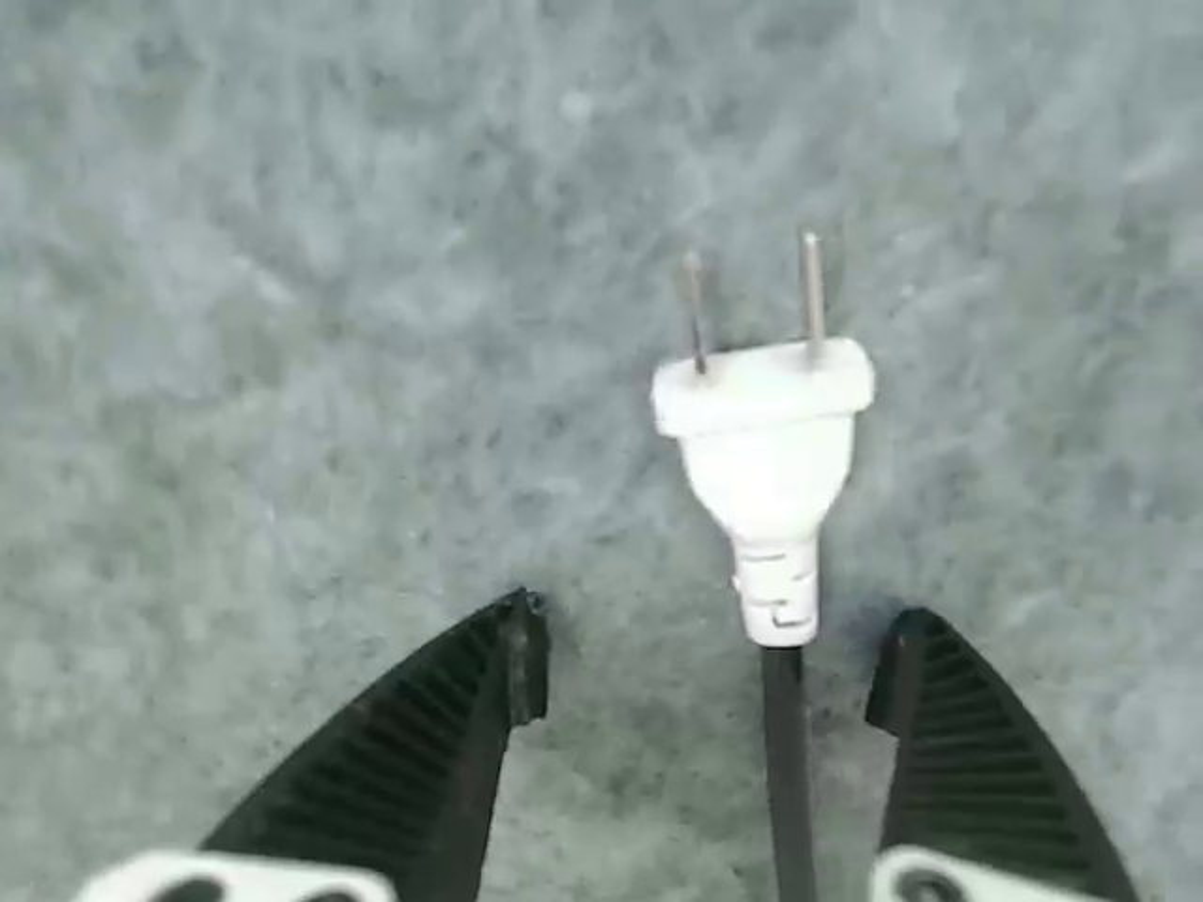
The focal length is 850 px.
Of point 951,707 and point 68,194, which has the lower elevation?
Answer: point 68,194
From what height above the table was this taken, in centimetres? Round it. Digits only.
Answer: 11
